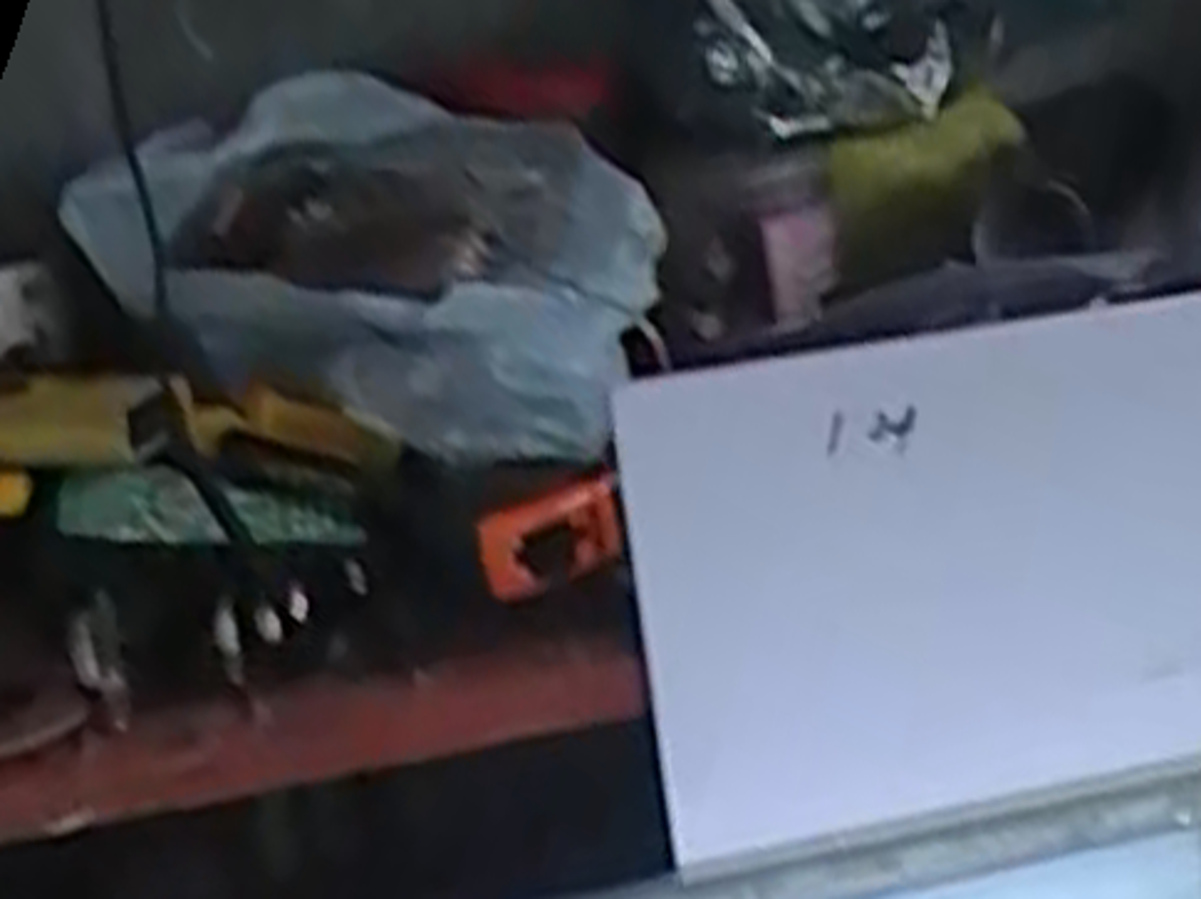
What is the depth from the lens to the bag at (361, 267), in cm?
84.2
